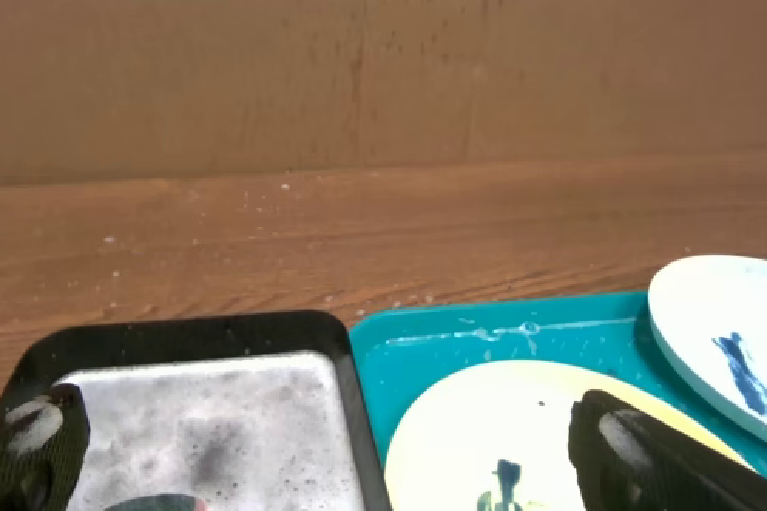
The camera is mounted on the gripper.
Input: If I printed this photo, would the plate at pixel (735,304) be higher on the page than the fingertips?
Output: Yes.
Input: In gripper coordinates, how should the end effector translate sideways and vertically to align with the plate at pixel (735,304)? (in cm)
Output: Go 30.5 centimetres right and 14.0 centimetres down.
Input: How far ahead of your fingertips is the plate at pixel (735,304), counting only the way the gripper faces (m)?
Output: 0.243 metres in the pointing direction.
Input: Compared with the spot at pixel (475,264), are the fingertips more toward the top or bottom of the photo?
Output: The fingertips are closer to the bottom edge than the spot at pixel (475,264).
